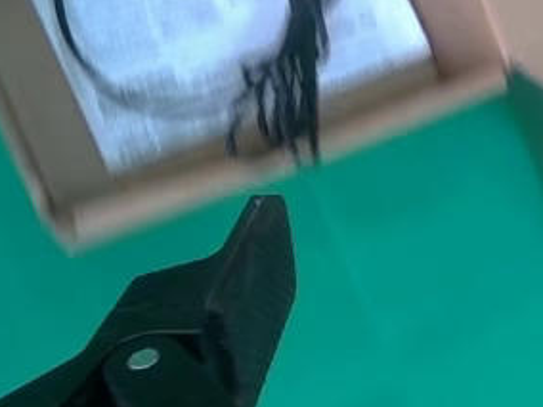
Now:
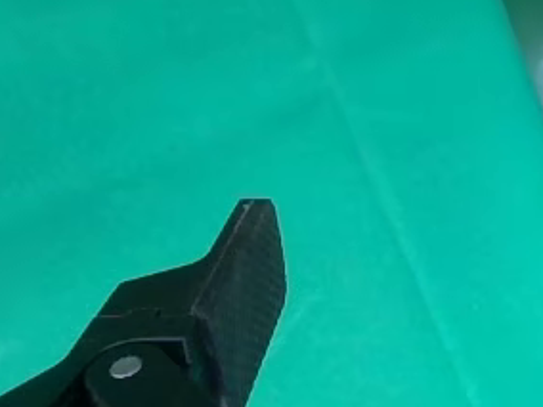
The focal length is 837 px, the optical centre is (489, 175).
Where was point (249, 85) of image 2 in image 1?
[312, 394]
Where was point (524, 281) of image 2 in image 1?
out of view
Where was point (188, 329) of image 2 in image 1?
on the gripper
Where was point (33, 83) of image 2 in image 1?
out of view
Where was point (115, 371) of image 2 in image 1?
on the gripper
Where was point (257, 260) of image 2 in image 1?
on the gripper
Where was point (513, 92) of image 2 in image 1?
out of view
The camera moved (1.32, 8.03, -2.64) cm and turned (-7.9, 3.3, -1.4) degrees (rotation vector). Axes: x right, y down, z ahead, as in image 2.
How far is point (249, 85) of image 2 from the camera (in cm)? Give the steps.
Match in image 1: (312, 394)
Lens distortion: small
With the camera's turn undone = (312, 394) rotated by (7.9, -3.3, 1.4) degrees = (262, 272)
Shift in y = 272 - 85 = 187 px
Pixels from centre = 272 - 175 = 97 px
Depth = (focal length · move down - pixels from centre · move ahead) / shift = (837 · 8.03 - 97 · (-2.64)) / 187 = (6721.11 - (-256.08)) / 187 = 6977.19 / 187 = 37.3 cm
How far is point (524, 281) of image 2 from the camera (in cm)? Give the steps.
Match in image 1: out of view, so can't triangulate
Depth by eye ≈ 44.4 cm
